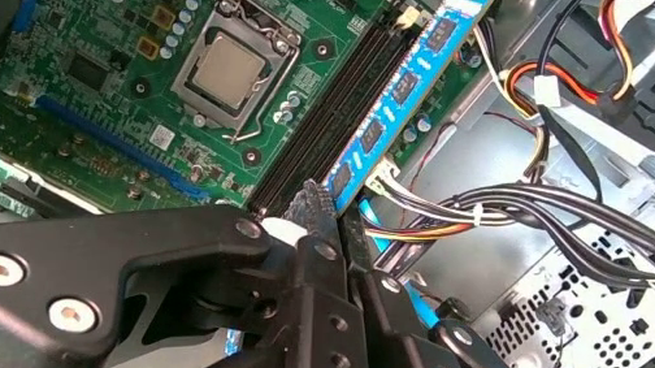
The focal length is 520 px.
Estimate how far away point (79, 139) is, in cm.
28.1
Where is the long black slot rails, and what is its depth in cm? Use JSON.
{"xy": [324, 118], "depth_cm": 29.9}
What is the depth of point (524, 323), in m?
0.370
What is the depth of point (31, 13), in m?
0.269
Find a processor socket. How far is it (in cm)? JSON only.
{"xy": [226, 72], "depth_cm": 28.3}
